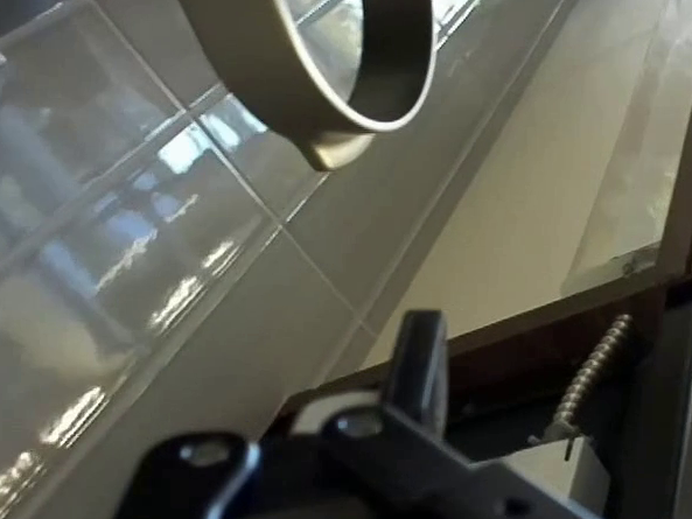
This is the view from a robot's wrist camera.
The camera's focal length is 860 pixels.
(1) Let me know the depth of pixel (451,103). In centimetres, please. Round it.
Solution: About 100 cm.
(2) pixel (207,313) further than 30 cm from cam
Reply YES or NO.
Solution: YES.
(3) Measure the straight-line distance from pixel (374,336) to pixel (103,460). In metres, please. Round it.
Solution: About 0.27 m.
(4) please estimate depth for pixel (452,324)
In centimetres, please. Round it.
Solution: About 63 cm.
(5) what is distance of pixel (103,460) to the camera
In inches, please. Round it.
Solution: About 22 in.
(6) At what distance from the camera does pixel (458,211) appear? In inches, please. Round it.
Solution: About 35 in.
